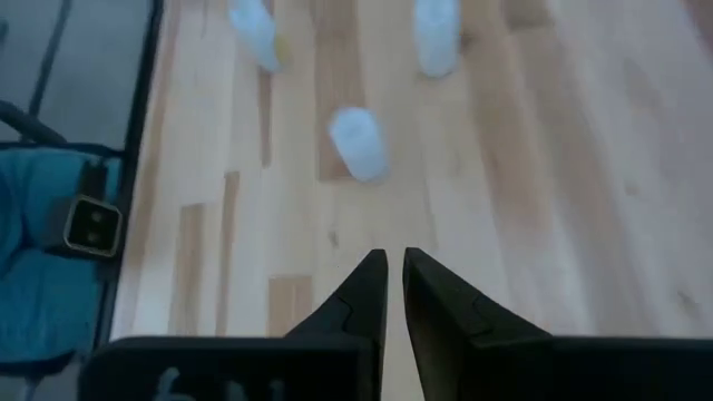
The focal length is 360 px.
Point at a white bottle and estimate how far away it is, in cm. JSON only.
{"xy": [439, 39], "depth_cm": 28.4}
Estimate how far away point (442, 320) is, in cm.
7.1
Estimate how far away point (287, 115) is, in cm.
33.6
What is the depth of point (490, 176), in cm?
27.5
